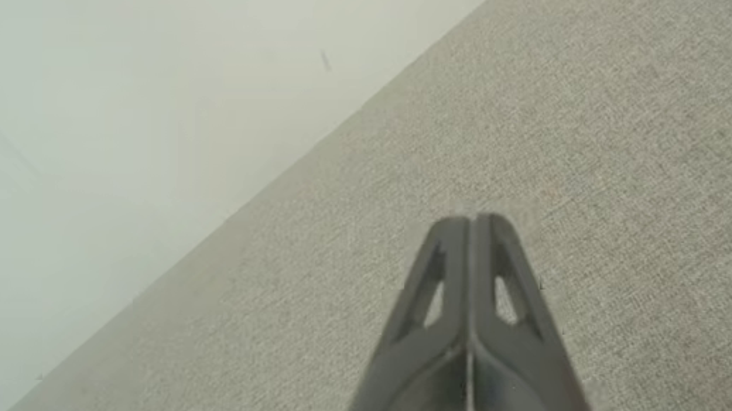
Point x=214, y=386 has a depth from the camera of 339mm.
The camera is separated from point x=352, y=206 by 358mm.
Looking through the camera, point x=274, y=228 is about 421mm away.
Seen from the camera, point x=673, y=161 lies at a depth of 213mm.
